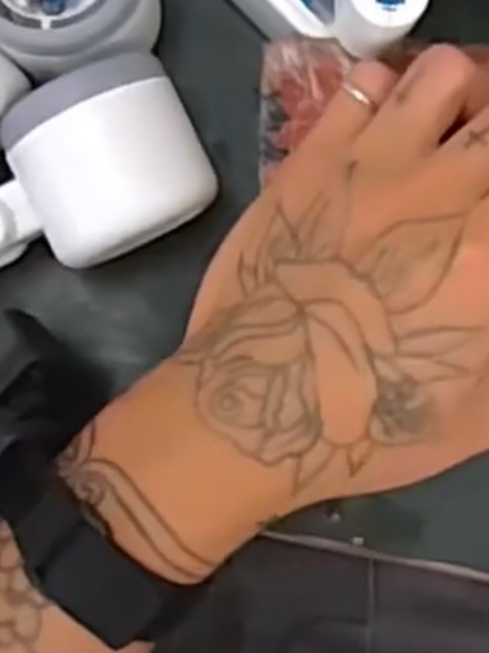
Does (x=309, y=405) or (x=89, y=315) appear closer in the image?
(x=309, y=405)

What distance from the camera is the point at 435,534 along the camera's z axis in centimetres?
40.3

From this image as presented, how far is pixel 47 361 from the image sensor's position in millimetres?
345

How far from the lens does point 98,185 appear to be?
35.1cm

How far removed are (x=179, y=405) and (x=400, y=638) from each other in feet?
0.878

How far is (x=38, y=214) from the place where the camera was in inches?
14.15

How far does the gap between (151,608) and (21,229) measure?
0.127m

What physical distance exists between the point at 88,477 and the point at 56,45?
5.15 inches

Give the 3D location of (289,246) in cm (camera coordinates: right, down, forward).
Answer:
(1.3, -2.4, 32.3)

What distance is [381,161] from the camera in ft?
1.048

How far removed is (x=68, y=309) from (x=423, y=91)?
0.147m

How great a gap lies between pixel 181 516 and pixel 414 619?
27.0cm

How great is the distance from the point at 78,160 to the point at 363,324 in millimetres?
107

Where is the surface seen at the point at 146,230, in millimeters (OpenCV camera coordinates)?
(-32, -32, 365)

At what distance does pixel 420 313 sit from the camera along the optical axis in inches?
11.76

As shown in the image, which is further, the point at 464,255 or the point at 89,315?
the point at 89,315

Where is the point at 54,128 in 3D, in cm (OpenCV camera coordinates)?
(-5.9, -6.2, 34.3)

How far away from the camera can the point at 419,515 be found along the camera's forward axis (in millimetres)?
402

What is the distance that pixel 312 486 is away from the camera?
1.050 ft

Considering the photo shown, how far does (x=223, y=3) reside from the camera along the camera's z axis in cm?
39.1
